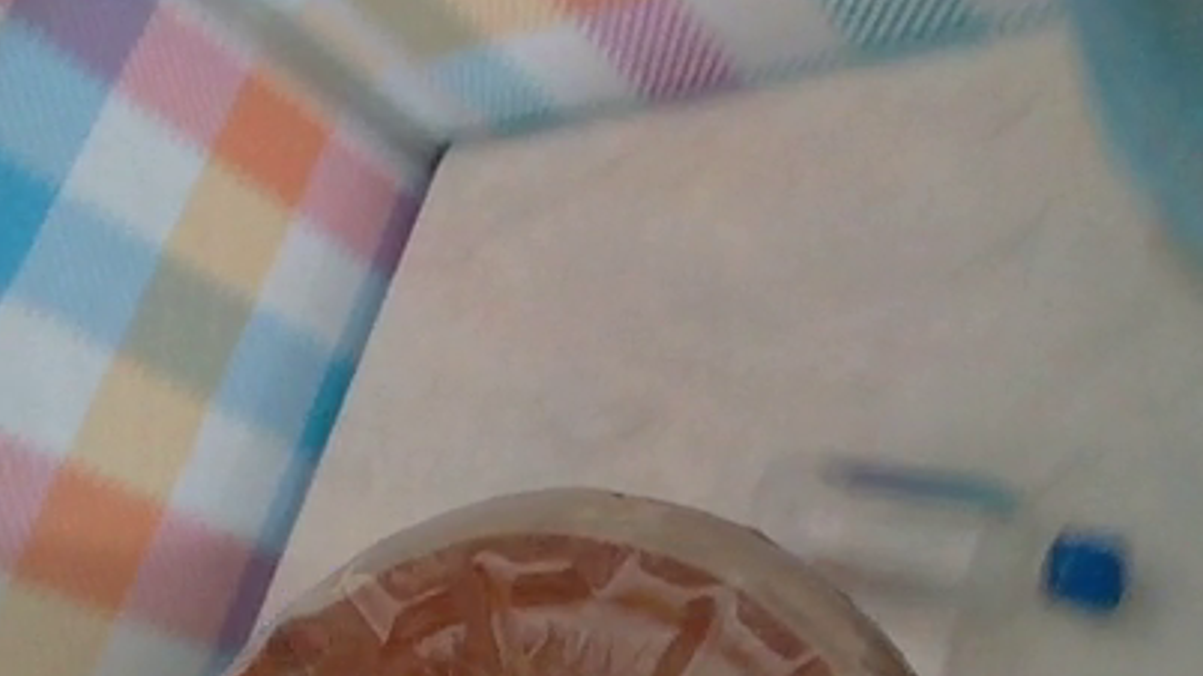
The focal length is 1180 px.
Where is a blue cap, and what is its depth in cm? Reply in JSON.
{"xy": [1084, 569], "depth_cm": 46.4}
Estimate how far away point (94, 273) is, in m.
0.857
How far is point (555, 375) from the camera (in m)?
0.786
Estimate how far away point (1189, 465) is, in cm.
49.7
